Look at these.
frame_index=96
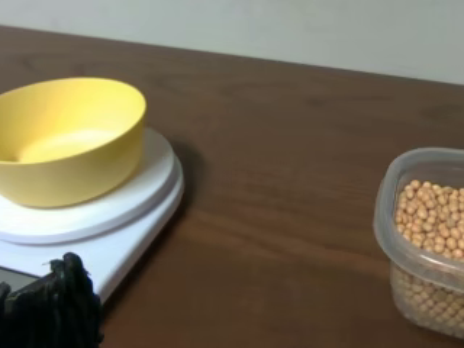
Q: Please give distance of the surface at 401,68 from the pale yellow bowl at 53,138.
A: about 40.4 cm
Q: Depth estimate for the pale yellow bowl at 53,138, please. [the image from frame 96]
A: about 39.0 cm
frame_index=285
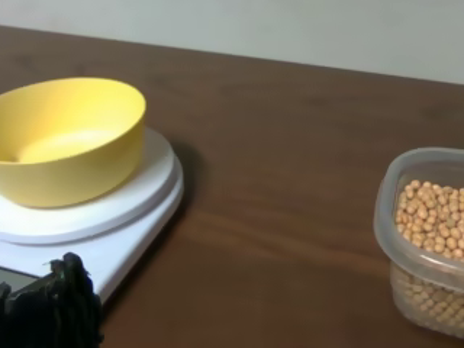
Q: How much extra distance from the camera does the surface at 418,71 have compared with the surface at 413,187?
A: about 26.5 cm
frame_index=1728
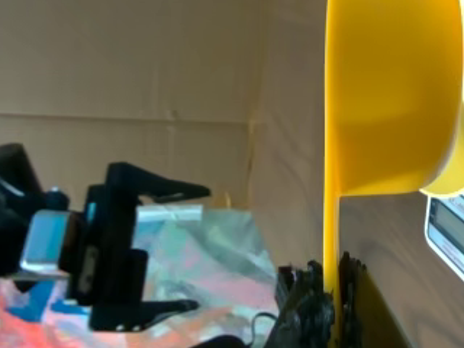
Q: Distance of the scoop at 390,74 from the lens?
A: about 9.4 cm
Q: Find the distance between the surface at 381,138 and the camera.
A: about 9.5 cm
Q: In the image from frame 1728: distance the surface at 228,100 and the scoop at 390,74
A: about 96.4 cm
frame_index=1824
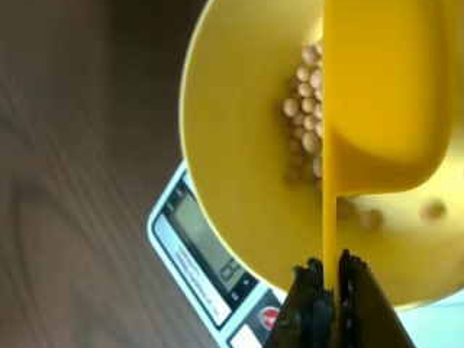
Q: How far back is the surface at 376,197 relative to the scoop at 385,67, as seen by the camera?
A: about 6.4 cm
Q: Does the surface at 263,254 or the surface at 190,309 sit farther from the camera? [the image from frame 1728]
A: the surface at 263,254
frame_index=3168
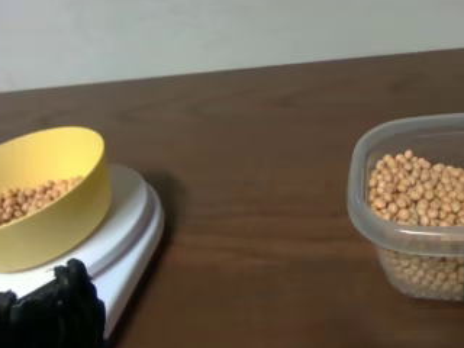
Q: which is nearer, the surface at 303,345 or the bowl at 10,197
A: the surface at 303,345
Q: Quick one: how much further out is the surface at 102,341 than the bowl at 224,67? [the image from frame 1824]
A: about 14.7 cm
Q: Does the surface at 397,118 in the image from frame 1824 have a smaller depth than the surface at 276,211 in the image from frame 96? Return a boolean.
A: true
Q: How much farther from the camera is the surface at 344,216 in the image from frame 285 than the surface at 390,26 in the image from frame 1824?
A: 26.9 cm
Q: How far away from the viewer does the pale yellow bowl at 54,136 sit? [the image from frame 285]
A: about 39.0 cm
